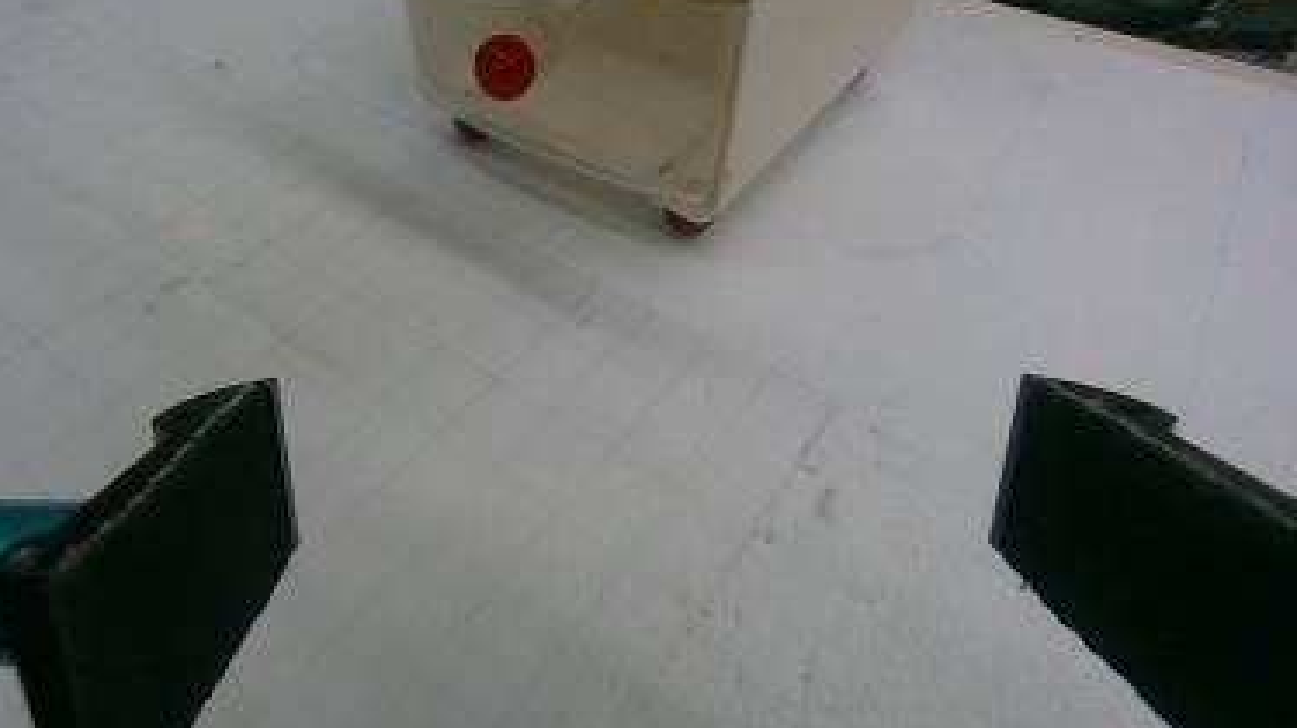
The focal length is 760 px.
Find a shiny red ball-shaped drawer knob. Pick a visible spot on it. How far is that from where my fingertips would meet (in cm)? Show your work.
Where the fingertips would meet: pixel (619, 435), depth ≈ 11.2 cm
Shiny red ball-shaped drawer knob: pixel (504, 57), depth ≈ 20.2 cm
Forward = object depth - fingertip depth = 20.2 - 11.2 = 9.0 cm
Right of the fingertips ≈ -2.4 cm
Down from the fingertips ≈ -9.5 cm
Straight-line distance = sqrt(forward^2 + right^2 + down^2) = sqrt(9.0^2 + (-2.4)^2 + (-9.5)^2) = 13.3 cm
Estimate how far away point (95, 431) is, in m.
0.193
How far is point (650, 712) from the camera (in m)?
0.147
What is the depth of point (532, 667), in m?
0.154
